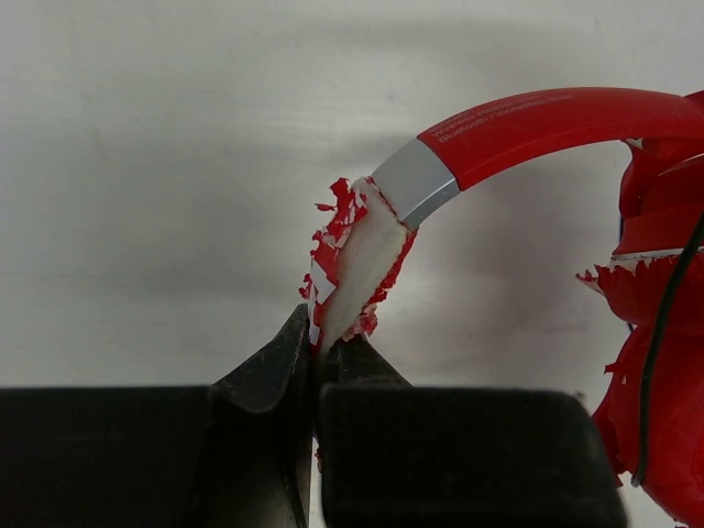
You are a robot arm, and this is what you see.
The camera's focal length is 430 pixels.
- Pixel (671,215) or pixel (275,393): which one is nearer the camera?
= pixel (275,393)
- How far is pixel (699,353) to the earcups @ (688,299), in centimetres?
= 2.6
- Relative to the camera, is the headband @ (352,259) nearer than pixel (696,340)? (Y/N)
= Y.
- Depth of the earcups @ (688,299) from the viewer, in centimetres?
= 11.4
